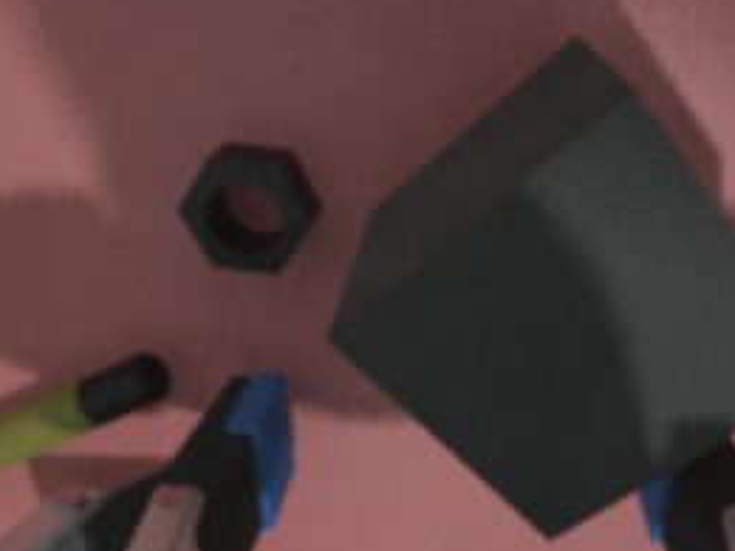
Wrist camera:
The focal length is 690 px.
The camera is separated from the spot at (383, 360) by 3.4 inches.
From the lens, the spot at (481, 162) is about 3.7 inches away.
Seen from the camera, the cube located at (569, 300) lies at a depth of 3.1 inches.
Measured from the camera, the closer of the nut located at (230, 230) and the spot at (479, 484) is the nut located at (230, 230).
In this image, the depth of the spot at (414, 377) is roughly 3.4 inches.
